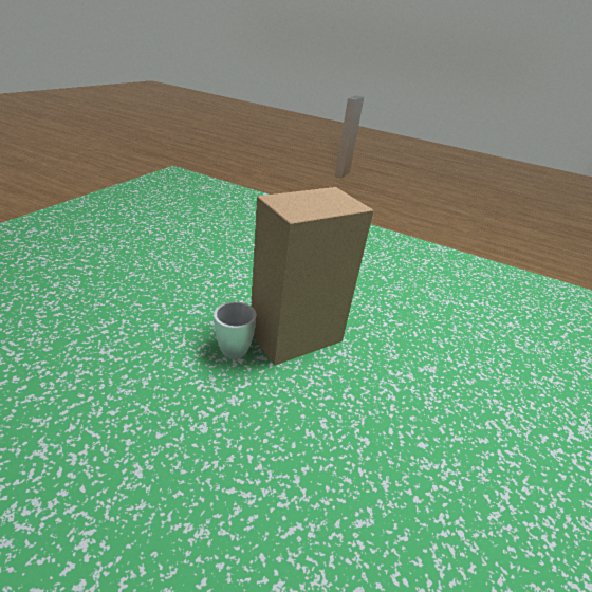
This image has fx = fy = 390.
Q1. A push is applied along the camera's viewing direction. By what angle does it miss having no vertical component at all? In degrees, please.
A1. 35

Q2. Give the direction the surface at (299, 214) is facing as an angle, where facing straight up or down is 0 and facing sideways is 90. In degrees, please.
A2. 0

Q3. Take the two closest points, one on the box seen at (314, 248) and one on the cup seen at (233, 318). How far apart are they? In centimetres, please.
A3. 1

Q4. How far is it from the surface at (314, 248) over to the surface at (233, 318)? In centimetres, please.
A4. 15

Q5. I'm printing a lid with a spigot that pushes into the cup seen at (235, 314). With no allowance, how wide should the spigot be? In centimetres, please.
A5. 4

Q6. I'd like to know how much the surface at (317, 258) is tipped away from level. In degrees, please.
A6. 90

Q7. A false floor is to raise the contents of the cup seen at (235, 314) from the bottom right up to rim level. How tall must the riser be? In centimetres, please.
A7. 6

